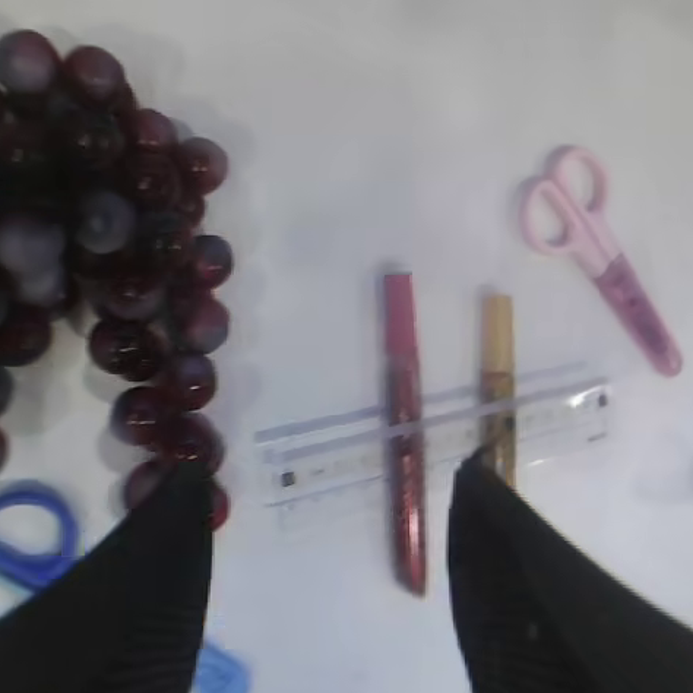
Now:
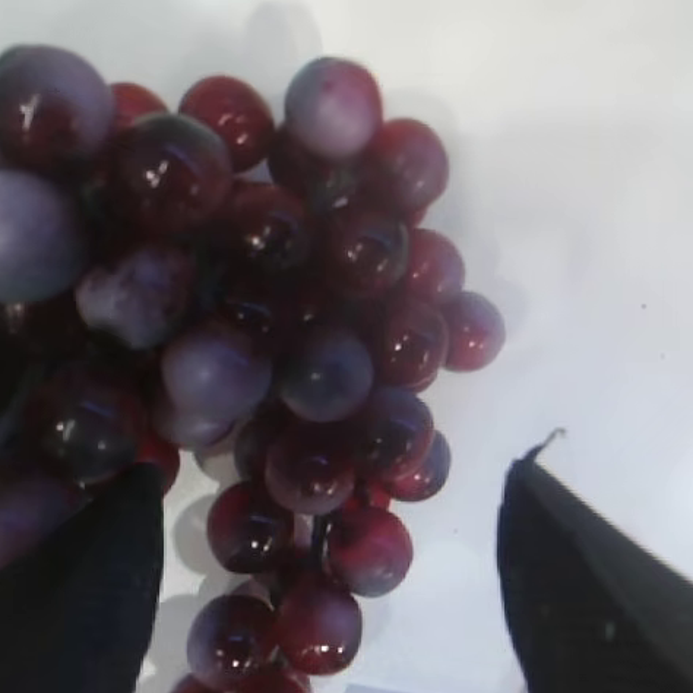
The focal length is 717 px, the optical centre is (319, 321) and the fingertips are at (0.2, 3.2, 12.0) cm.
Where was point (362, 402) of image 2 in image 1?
[133, 227]
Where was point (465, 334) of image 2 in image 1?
[189, 164]
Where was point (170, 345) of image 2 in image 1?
out of view
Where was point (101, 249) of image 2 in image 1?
out of view
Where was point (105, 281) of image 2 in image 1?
out of view
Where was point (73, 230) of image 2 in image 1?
out of view
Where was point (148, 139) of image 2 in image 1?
out of view
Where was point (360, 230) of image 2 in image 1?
[83, 125]
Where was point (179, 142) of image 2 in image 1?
out of view
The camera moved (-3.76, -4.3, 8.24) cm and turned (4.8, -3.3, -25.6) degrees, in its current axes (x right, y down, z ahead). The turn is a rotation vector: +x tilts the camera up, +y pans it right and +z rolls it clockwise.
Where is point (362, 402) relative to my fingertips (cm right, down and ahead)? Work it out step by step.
Same point in image 1: (133, 227)
Lens distortion: small
Without the rotation = (133, 227) rotated by (-4.8, 3.3, 25.6) degrees = (221, 226)
Shift in y = 226 - 402 = -176 px
Pixels from centre = 226 - 321 = -95 px
Depth = (focal length × move down - pixels from centre × move ahead) / shift = (717 × (-4.3) - (-95) × 8.24) / (-176) = (-3083.1 - (-782.8)) / (-176) = -2300.3 / (-176) = 13.1 cm
Right of the camera = (x - centre x) × depth / focal length = (362 - 319) × 13.1 / 717 = 0.8 cm
Down from the camera = (y - centre y) × depth / focal length = (402 - 321) × 13.1 / 717 = 1.5 cm
From the fingertips = (right, down, depth) - fingertips = (0.8, 1.5, 13.1) - (0.2, 3.2, 12.0) = (0.6, -1.7, 1.1) cm
Would the fingertips close on that exact spot? no
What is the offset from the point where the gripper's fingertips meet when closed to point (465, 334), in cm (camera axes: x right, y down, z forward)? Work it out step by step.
Same point in image 1: (189, 164)
Lens distortion: small
Without the rotation = (189, 164) rotated by (-4.8, 3.3, 25.6) degrees = (297, 194)
Shift in x = 297 - 465 = -168 px
Pixels from centre = 297 - 319 = -22 px
Depth = (focal length × move right - pixels from centre × move ahead) / shift = (717 × (-3.76) - (-22) × 8.24) / (-168) = (-2695.92 - (-181.28)) / (-168) = -2514.64 / (-168) = 15.0 cm
Right of the camera = (x - centre x) × depth / focal length = (465 - 319) × 15.0 / 717 = 3.1 cm
Down from the camera = (y - centre y) × depth / focal length = (334 - 321) × 15.0 / 717 = 0.3 cm
From the fingertips = (right, down, depth) - fingertips = (3.1, 0.3, 15.0) - (0.2, 3.2, 12.0) = (2.9, -2.9, 3.0) cm
Would the fingertips close on that exact spot? no
